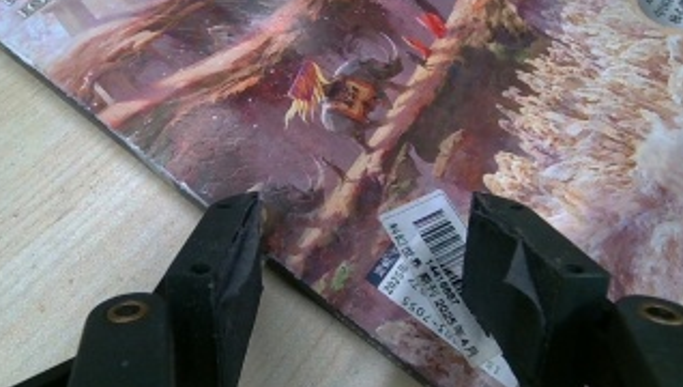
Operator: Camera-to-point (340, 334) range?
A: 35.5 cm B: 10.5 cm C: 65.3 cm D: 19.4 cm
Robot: B
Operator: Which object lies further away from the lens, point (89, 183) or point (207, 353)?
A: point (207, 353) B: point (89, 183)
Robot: B
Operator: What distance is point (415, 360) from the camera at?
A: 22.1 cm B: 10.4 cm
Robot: B
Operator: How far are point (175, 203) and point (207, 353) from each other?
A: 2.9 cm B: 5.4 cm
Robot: B
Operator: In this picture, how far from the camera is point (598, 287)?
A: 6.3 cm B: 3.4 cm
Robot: A
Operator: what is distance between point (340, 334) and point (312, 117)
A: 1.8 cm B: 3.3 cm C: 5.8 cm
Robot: C
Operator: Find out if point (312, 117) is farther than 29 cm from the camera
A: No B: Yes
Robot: A
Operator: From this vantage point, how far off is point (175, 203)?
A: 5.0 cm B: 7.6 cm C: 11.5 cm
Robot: C
